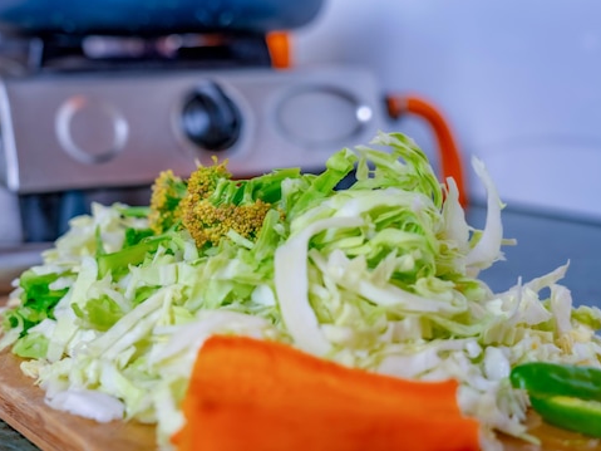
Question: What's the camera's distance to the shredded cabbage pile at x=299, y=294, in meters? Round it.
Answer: It's roughly 0.72 m from the lens.

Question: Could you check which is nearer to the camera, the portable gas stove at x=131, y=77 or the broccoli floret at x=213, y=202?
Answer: The broccoli floret sits closer.

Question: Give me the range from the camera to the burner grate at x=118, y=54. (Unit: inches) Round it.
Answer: 46 in.

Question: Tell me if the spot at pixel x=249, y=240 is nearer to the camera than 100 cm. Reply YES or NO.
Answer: YES

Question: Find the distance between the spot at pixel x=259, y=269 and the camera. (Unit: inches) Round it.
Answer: It's 29 in away.

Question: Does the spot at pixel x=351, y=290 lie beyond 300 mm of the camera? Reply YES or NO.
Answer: YES

